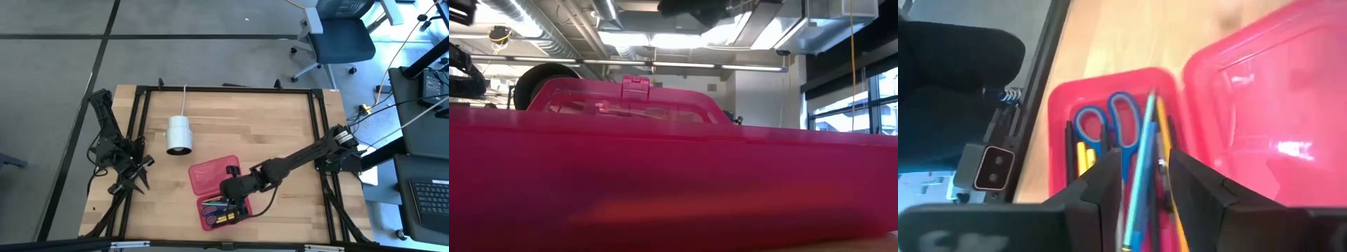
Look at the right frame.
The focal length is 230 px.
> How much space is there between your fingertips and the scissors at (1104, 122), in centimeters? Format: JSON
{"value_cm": 14.6}
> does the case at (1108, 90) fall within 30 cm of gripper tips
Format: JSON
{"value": true}
